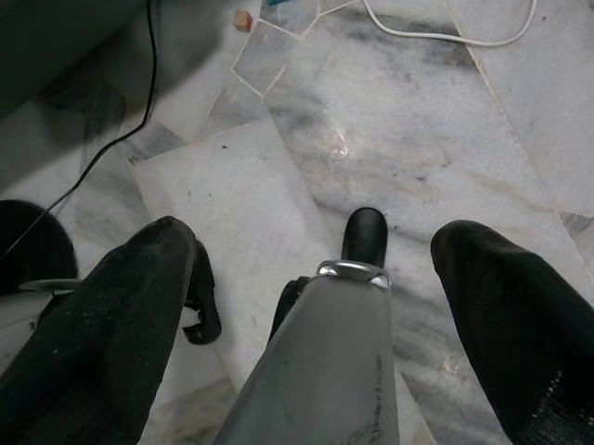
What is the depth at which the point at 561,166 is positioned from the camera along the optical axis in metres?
0.55

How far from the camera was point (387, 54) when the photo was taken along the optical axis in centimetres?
59.2

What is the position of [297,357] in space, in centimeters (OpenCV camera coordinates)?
(0.1, 5.9, 15.9)

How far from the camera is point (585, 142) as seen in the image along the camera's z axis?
546 mm

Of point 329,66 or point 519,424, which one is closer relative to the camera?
point 519,424

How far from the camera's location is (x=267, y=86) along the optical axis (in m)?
0.63

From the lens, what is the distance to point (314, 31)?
2.010 ft

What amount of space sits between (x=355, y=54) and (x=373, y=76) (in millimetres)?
48

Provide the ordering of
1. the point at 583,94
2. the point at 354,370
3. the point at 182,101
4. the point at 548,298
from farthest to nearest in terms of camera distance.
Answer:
the point at 182,101 > the point at 583,94 > the point at 354,370 > the point at 548,298

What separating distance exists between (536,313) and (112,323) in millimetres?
71

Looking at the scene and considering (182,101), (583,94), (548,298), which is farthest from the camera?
(182,101)

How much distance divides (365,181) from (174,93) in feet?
1.22

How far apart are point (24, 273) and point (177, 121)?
43.6cm

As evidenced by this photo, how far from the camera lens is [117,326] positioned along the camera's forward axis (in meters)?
0.06

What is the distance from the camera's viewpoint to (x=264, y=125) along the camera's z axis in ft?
2.09

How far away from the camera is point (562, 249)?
1.835ft

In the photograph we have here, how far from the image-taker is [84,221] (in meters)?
0.72

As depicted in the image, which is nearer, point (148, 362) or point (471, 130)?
point (148, 362)

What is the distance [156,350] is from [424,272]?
57.4 centimetres

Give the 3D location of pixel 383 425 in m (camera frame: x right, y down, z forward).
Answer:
(0.031, 0.073, 0.130)

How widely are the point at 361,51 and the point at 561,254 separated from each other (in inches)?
17.27

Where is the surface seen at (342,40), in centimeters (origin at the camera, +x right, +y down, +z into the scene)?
(7.4, -28.9, 60.5)
